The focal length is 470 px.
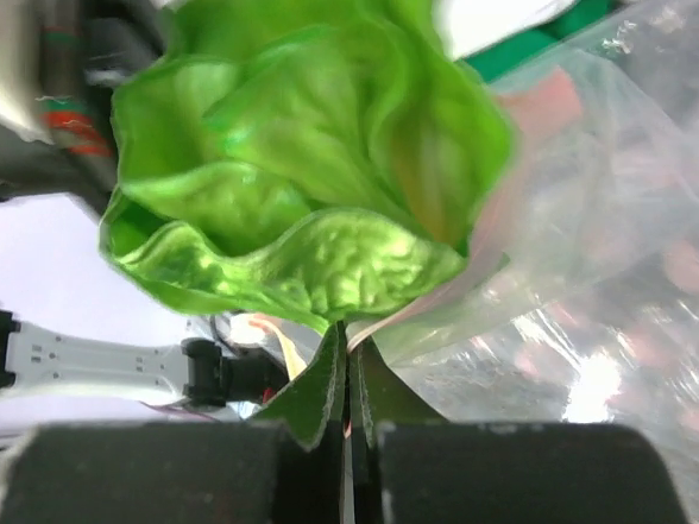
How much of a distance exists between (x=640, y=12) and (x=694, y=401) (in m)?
0.28

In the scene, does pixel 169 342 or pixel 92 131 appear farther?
pixel 169 342

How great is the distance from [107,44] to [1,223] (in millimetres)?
705

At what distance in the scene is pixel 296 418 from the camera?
0.08 meters

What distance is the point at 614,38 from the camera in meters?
0.35

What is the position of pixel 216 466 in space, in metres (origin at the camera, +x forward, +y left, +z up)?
(0.032, 0.009, -0.014)

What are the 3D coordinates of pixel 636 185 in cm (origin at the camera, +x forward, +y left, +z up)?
(34.3, -21.4, 5.7)

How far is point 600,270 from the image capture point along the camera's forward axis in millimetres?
352

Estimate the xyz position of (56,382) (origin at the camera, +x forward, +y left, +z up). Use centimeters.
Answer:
(43.4, 27.6, -11.3)

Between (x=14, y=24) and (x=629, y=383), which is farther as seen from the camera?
(x=629, y=383)

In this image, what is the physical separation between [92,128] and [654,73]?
36.7cm

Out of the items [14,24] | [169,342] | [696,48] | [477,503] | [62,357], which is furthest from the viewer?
[169,342]

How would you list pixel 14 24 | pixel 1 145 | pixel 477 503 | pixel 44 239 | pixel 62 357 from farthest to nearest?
pixel 44 239 > pixel 62 357 > pixel 1 145 > pixel 14 24 > pixel 477 503

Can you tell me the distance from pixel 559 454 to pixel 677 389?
0.34 m

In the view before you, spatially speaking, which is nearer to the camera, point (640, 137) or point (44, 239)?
point (640, 137)

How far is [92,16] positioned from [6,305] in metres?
0.74

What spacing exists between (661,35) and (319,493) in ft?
1.34

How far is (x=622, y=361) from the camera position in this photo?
1.064ft

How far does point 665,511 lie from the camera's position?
0.03 m

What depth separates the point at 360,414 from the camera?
0.08m

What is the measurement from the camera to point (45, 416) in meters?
0.77

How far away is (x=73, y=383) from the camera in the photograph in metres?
0.45

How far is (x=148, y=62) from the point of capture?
0.15m
